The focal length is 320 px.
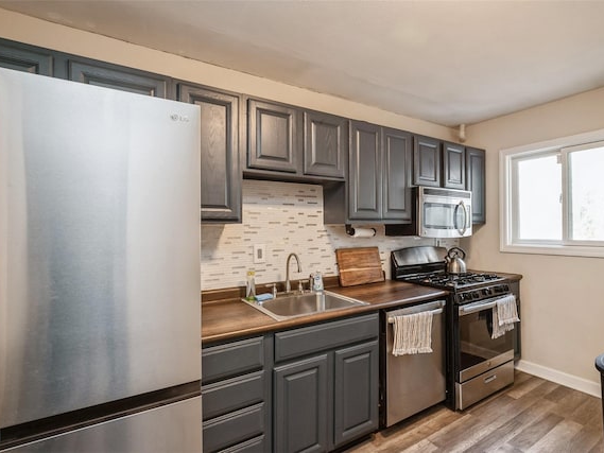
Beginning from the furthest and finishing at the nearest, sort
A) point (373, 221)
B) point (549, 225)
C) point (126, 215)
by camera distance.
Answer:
1. point (549, 225)
2. point (373, 221)
3. point (126, 215)

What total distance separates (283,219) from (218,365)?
1.16 metres

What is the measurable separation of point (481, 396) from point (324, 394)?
143cm

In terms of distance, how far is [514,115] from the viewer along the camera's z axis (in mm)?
2951

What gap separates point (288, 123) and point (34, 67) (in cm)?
121

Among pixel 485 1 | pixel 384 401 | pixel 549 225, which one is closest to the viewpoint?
pixel 485 1

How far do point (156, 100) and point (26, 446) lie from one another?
116cm

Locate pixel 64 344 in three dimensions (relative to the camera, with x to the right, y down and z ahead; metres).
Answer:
(-0.73, 0.36, 1.01)

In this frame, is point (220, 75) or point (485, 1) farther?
point (220, 75)

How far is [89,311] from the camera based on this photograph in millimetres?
1034

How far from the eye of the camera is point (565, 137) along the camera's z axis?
2.60m

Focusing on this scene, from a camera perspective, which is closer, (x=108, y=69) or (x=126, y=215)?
(x=126, y=215)

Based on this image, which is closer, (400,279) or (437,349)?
(437,349)

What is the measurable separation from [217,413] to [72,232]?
100cm

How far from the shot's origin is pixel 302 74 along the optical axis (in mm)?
2237

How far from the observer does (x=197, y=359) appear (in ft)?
4.00

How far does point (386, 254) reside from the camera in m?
2.89

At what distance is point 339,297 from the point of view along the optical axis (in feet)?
7.15

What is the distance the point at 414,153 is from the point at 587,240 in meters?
1.55

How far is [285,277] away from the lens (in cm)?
236

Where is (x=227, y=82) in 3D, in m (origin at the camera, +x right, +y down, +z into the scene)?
(-0.50, -0.97, 2.17)

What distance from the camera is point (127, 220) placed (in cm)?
109

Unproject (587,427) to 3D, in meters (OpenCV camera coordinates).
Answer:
(1.89, 1.32, 2.07)
